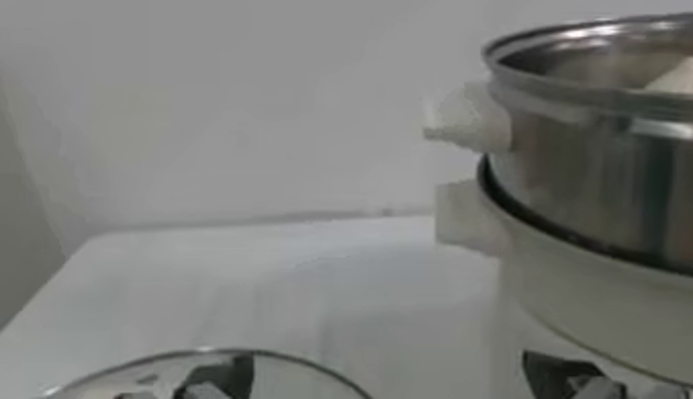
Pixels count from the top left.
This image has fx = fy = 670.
In this image, the depth of the surface at x=575, y=166 is roughly 29.3 centimetres.
In this image, the depth of the surface at x=375, y=181 is roughly 73.2 centimetres.
Relative to the camera, the surface at x=7, y=211 sits at a depth of 75.9 centimetres.
Looking through the camera, the surface at x=21, y=377 is about 49.8 centimetres away.
